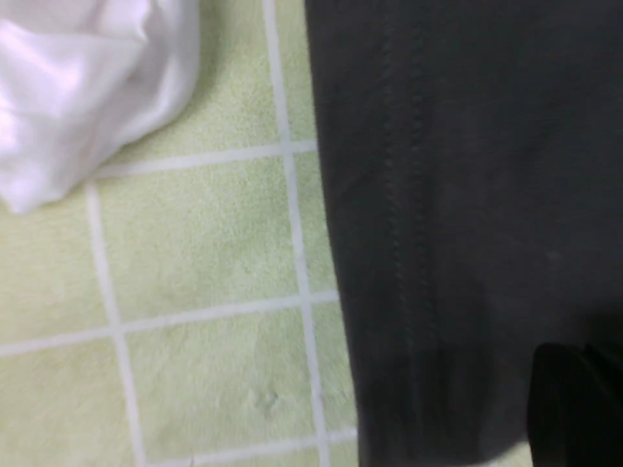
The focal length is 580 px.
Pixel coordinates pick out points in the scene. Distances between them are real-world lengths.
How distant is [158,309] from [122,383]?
0.069ft

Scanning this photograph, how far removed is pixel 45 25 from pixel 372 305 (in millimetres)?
90

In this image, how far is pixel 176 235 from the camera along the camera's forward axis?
146mm

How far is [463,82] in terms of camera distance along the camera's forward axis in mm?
136

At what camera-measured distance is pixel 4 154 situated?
11.9cm

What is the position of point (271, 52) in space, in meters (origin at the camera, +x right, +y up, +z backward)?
(-0.009, 0.043, -0.140)

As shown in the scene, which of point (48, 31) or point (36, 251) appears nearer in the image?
point (48, 31)

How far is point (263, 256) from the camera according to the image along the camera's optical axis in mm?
148

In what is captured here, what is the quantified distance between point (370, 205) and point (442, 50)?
4.0 cm

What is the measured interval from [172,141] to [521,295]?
0.09 metres

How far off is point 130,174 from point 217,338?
45mm

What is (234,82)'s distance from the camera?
5.54 inches

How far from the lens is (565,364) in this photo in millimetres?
101

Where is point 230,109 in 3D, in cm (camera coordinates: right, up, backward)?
(-1.9, 2.9, -14.2)

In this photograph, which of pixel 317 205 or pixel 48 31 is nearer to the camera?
pixel 48 31

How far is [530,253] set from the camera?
143 millimetres

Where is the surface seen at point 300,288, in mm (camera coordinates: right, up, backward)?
(-3, -14, -149)

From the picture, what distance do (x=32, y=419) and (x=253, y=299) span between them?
0.06 m

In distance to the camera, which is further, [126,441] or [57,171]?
[126,441]

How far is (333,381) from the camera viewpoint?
15.4 centimetres

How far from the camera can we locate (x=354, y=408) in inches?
6.11
